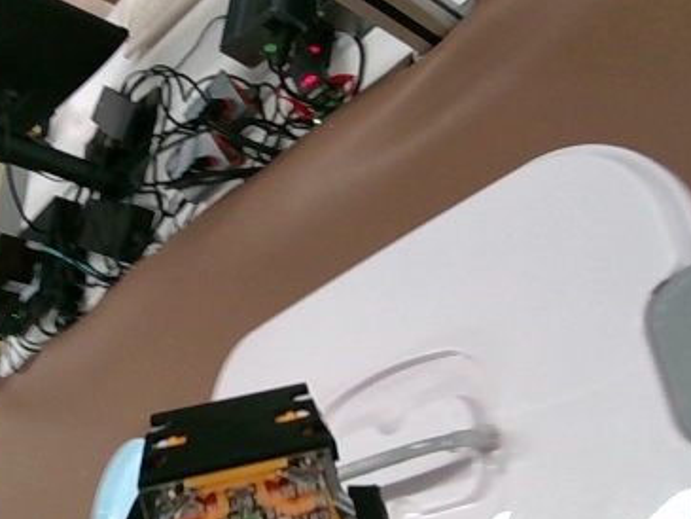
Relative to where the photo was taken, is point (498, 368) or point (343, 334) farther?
point (343, 334)

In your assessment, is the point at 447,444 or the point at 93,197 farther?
the point at 93,197

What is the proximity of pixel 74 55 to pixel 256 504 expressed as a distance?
0.995 m

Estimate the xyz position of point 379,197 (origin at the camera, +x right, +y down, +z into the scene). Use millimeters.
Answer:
(30, -55, 665)

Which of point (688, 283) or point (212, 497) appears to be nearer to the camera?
point (212, 497)

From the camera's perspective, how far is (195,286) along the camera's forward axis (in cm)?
88.5

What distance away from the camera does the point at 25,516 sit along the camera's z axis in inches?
43.46

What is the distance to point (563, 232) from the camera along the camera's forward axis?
323mm

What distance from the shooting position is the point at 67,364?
1.140 metres

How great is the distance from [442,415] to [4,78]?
0.943 m

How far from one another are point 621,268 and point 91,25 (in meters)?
0.833

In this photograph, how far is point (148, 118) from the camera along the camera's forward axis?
1184mm

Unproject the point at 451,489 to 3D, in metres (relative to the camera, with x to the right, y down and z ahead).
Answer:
(0.048, 0.104, 0.333)

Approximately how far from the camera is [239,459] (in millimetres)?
130

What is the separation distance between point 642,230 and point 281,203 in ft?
1.722

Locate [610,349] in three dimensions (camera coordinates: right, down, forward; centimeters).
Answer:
(10.3, 3.5, 29.2)

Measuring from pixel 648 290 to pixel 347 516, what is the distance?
0.653ft

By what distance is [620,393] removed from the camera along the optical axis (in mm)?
284

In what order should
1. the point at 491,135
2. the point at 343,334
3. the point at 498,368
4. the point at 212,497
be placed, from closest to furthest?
the point at 212,497 < the point at 498,368 < the point at 343,334 < the point at 491,135

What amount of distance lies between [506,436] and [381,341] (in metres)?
0.095

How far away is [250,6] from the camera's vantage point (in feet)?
2.821

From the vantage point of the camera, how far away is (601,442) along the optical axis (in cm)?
28.4

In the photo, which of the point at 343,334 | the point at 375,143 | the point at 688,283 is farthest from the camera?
the point at 375,143
